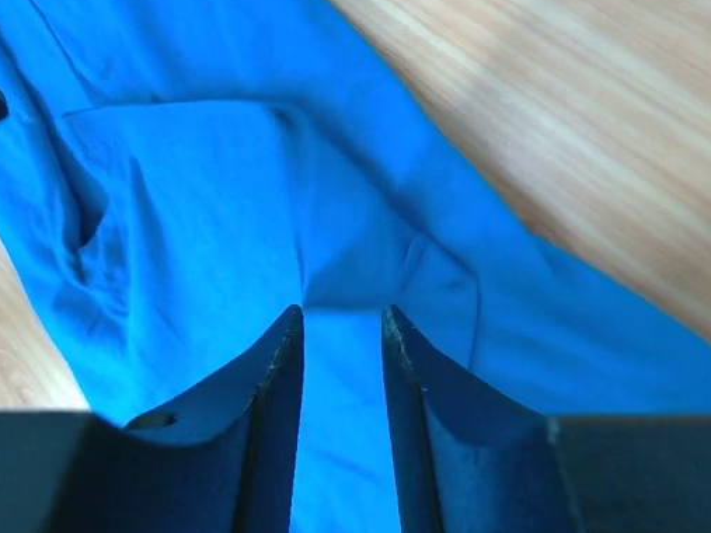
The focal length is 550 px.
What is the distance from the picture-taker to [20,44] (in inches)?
10.02

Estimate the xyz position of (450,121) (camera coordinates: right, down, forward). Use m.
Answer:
(0.027, -0.042, 0.155)

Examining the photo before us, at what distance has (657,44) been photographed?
12.6cm

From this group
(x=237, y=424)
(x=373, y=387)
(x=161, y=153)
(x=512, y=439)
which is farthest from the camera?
(x=161, y=153)

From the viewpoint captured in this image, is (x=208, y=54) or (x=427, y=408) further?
(x=208, y=54)

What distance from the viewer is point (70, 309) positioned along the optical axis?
0.267 meters

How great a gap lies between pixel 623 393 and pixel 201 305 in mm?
148

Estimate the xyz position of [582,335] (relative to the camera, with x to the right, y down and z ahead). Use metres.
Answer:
(0.059, 0.018, 0.142)

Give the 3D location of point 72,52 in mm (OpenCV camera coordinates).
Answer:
(-125, -94, 231)

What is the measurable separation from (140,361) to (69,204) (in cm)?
7.9

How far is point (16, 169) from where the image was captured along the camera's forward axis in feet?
0.892

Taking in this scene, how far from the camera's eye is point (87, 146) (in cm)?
22.7

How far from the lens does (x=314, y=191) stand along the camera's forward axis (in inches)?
6.76

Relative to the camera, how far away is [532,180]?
146mm

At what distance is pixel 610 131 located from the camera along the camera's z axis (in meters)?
0.134

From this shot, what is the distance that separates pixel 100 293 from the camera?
0.245 m

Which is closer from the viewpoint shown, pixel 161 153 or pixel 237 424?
pixel 237 424

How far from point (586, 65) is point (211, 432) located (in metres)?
0.123

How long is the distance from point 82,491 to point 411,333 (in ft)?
0.314

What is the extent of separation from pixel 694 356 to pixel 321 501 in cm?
13.5

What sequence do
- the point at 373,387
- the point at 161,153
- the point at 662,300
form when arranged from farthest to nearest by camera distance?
the point at 161,153 > the point at 373,387 > the point at 662,300

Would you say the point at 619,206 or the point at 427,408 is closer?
the point at 427,408

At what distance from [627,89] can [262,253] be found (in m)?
0.121
